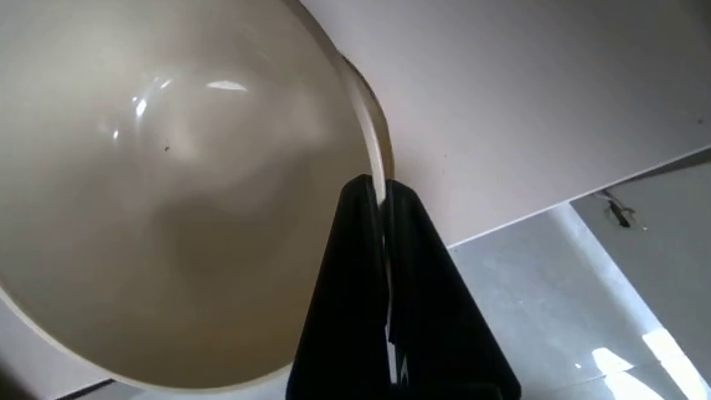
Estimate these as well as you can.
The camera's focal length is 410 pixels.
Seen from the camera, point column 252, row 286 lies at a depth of 7 inches.
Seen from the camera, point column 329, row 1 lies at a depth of 8 inches.
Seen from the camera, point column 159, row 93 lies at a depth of 7 inches.
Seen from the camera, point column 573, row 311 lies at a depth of 20 inches.
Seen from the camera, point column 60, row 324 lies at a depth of 6 inches.
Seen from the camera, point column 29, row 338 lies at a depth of 9 inches.
